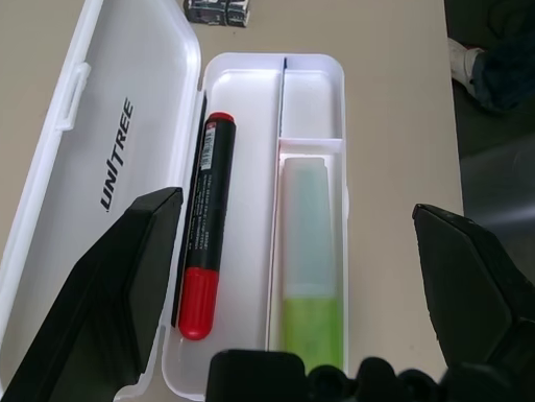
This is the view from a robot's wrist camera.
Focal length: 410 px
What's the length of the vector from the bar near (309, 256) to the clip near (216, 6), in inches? Around 7.3 in, point to point.
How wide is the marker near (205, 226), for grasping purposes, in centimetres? Somewhere near 1.9 cm.
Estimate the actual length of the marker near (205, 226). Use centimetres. Looks like 12.6 cm.
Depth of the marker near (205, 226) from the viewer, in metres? The depth is 0.217 m.
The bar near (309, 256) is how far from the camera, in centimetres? Estimated at 21.7 cm.
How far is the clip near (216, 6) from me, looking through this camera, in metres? Estimated at 0.285 m.
